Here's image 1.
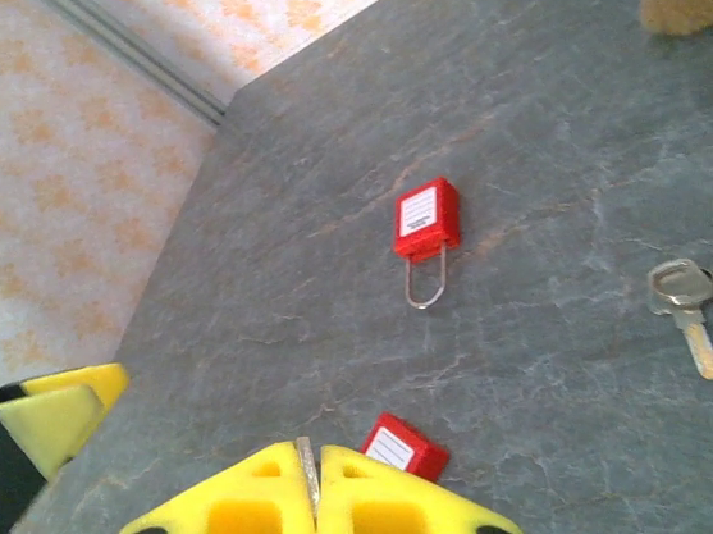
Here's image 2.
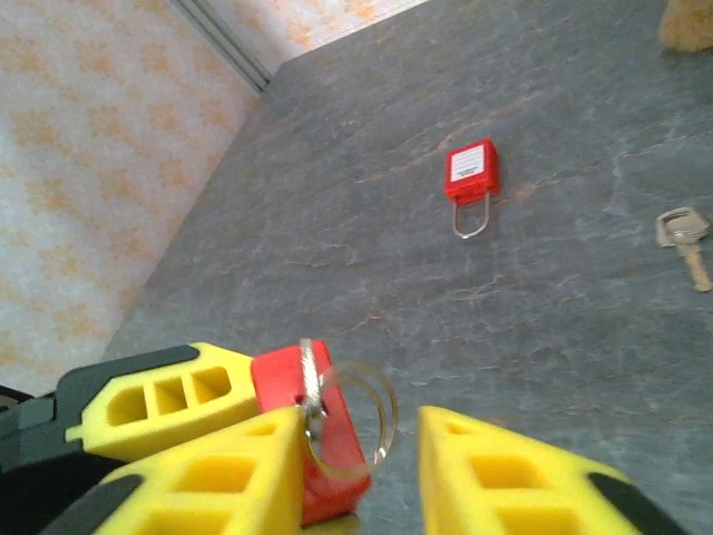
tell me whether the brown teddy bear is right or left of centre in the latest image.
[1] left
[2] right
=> 2
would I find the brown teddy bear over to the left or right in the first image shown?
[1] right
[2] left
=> 1
